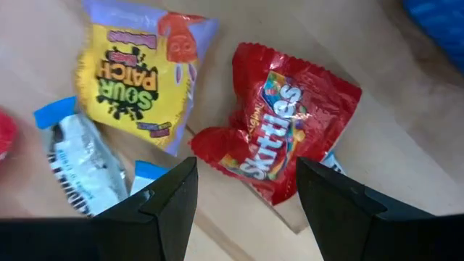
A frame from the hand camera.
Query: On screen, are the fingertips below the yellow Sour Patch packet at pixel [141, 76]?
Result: yes
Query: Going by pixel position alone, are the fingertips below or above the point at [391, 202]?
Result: above
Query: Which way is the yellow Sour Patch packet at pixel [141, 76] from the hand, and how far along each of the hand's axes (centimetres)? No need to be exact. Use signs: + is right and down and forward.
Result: [-6, -4, 3]
